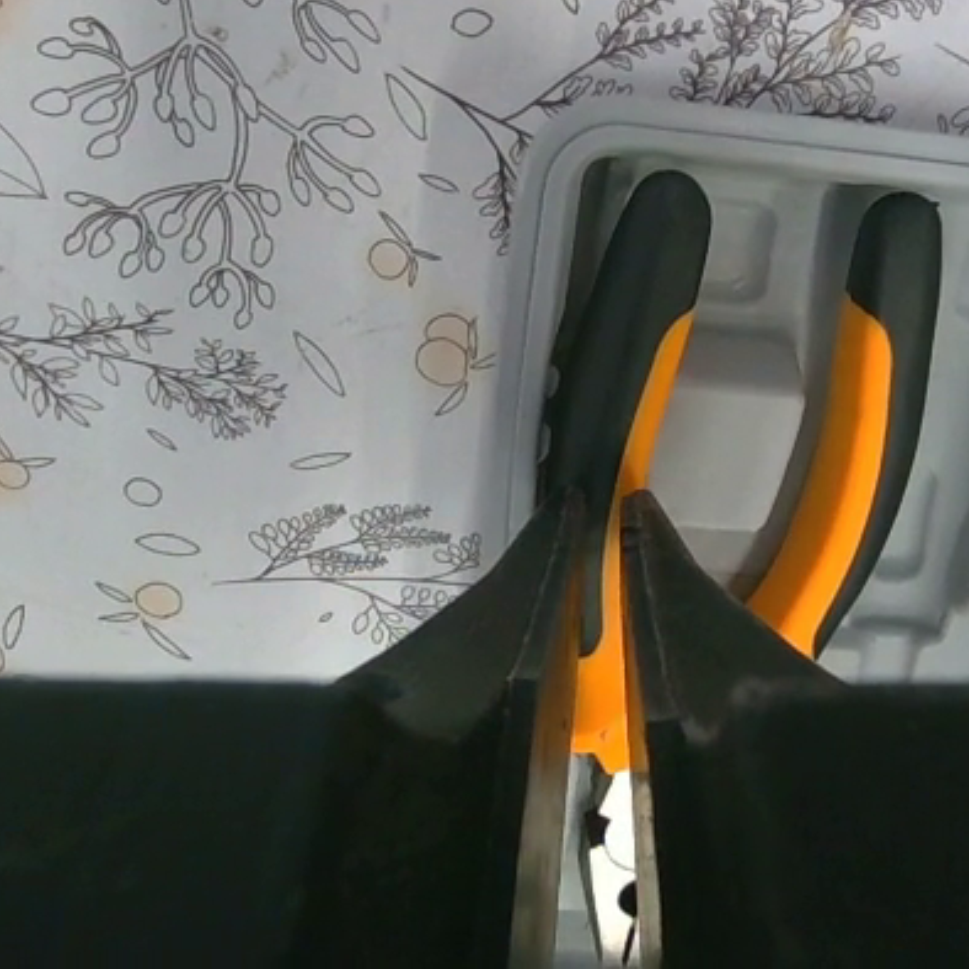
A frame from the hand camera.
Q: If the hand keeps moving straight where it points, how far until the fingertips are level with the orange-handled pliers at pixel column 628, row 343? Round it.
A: Estimated 2 cm.
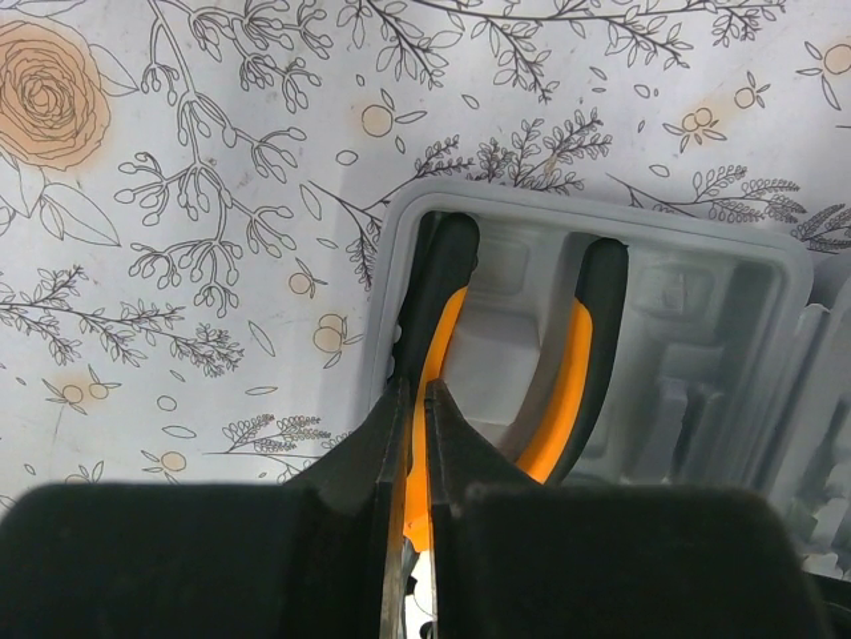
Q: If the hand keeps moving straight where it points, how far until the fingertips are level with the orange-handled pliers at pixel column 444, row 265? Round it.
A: Estimated 2 cm.
